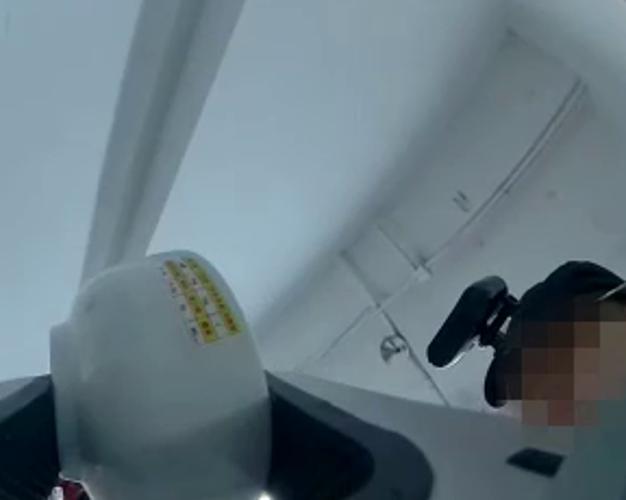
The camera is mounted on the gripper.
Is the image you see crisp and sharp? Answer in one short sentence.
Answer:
No, it looks soft and somewhat blurry.
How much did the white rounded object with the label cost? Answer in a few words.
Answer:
Can't tell from the photo.
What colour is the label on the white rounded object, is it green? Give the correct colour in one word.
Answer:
Yellow
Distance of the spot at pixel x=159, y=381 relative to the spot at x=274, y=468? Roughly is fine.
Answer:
2 inches
